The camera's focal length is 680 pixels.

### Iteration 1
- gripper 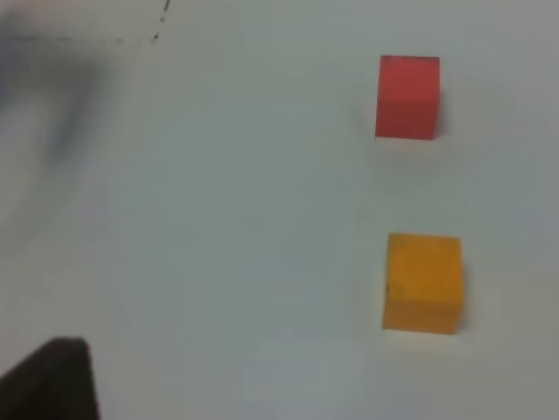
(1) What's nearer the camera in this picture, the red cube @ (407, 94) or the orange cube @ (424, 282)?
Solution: orange cube
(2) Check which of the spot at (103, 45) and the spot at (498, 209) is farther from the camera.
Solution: spot at (103, 45)
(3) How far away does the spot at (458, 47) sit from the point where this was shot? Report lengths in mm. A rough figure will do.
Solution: 518
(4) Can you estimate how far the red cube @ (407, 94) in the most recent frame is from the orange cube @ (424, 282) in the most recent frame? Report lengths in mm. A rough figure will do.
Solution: 138

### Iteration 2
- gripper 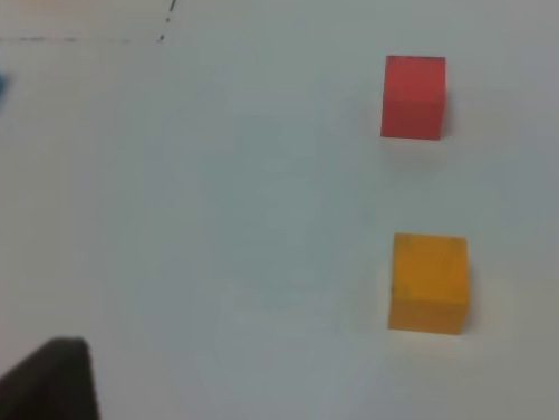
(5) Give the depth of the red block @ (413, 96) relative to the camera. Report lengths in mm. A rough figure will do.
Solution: 434
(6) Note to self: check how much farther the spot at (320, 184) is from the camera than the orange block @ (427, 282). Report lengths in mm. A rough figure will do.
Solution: 86
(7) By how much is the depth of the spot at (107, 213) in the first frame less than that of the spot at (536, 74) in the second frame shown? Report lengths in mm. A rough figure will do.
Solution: 65
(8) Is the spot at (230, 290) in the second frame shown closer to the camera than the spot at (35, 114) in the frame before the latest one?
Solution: Yes.

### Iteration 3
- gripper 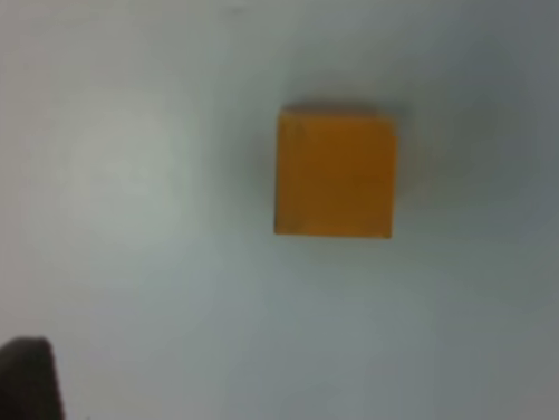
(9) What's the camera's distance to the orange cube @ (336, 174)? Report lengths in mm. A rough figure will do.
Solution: 220
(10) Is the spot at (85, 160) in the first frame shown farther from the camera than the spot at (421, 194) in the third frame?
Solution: Yes.
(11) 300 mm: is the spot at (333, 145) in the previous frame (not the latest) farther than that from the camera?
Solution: Yes.
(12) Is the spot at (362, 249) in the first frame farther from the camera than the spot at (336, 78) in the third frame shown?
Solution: Yes.
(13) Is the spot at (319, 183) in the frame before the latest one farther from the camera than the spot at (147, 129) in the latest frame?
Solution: Yes.
